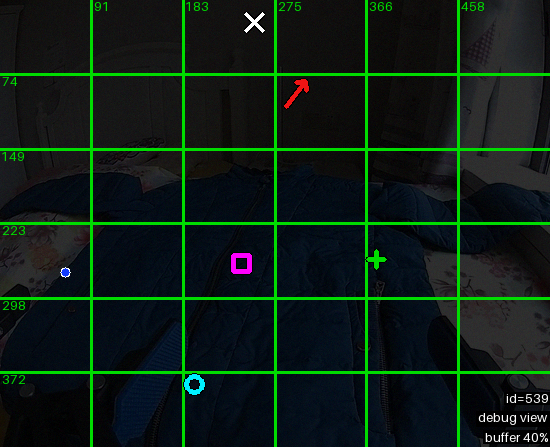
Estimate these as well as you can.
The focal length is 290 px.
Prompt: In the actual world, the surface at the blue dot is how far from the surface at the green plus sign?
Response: Just about 0.46 m.

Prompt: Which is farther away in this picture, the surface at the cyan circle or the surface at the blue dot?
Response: Farther: the surface at the blue dot

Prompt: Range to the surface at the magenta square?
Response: Maybe 0.35 m.

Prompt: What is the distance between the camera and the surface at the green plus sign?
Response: Close to 0.34 m.

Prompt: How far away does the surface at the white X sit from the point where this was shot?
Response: The surface at the white X sits about 1.12 m away.

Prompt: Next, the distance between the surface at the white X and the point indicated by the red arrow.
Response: Looks like 0.39 m.

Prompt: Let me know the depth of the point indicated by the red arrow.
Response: Around 1.22 m.

